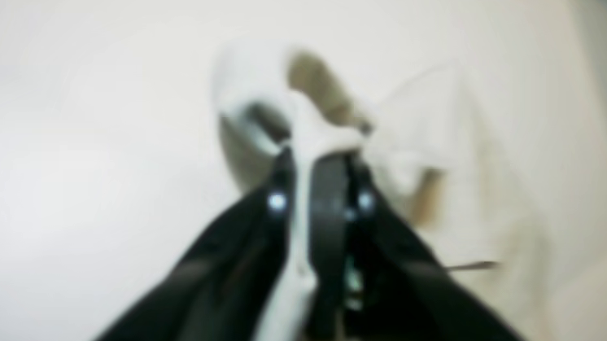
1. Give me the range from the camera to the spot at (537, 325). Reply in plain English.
Roughly 29.9 centimeters.
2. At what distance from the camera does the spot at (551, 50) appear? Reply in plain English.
43.0 centimeters.
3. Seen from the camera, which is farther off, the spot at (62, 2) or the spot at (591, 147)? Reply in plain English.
It's the spot at (591, 147).
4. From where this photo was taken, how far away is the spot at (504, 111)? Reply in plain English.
About 37.2 centimeters from the camera.
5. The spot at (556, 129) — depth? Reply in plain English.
Somewhere near 39.8 centimeters.
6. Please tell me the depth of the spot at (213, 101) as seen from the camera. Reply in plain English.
That's 27.1 centimeters.
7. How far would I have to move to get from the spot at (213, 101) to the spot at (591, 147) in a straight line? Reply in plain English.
Just about 35.4 centimeters.
